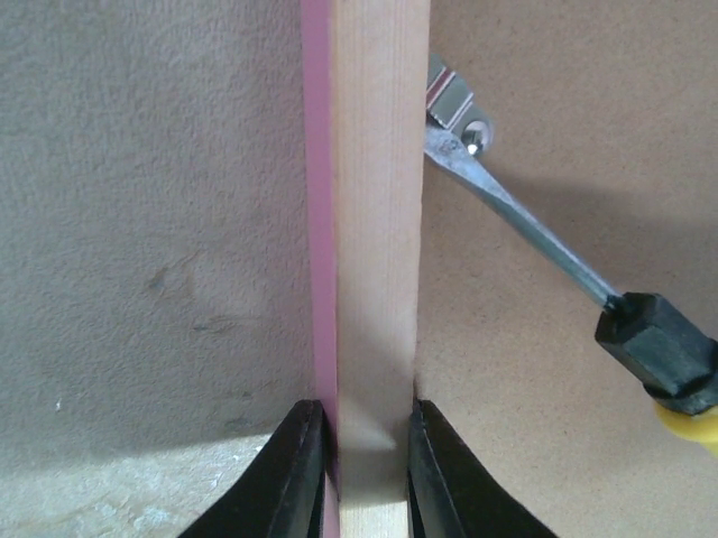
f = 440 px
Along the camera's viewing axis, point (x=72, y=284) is 3.0 inches out.
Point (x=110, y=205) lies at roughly 2.9 inches from the camera.
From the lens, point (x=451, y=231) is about 3.5 inches away.
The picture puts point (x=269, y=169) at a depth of 3.2 inches.
